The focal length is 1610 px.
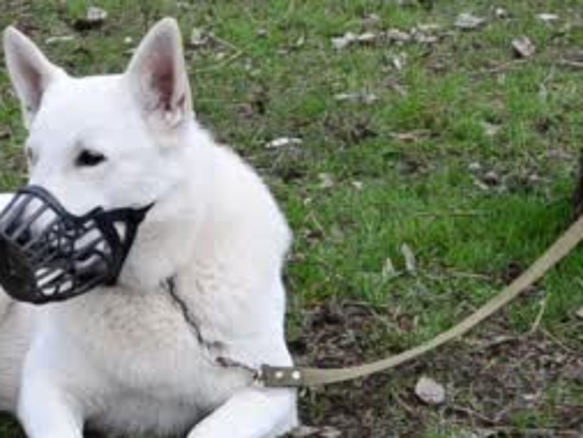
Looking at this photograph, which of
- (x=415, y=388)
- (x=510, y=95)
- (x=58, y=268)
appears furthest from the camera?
(x=510, y=95)

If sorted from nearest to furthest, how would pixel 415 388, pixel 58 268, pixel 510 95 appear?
1. pixel 58 268
2. pixel 415 388
3. pixel 510 95

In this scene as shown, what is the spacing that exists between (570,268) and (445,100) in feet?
6.51

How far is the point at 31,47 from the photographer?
4.51 meters

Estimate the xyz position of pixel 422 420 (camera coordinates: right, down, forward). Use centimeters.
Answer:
(39, 60, 483)

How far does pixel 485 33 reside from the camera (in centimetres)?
844

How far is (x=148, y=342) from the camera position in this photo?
457 centimetres

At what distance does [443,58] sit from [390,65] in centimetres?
28

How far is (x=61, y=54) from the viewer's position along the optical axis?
8.48 metres

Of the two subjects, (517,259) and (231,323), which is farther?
(517,259)

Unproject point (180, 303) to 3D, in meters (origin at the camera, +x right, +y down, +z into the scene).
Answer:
(-0.32, 0.24, 4.60)

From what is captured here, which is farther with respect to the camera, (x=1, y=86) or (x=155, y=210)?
(x=1, y=86)

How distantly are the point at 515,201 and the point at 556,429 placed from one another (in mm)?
1693

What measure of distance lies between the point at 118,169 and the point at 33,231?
0.34m

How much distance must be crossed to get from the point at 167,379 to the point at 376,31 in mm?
4369

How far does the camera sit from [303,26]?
28.7ft

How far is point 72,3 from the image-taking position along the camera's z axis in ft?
30.2

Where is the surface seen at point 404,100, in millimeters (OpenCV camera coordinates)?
(521, -549, 7478)

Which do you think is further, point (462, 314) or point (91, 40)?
point (91, 40)

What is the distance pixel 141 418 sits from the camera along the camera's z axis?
15.5 ft

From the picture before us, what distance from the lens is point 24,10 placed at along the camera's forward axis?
9217mm

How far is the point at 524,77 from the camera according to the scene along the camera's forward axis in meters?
7.78

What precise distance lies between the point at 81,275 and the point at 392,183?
2650 mm
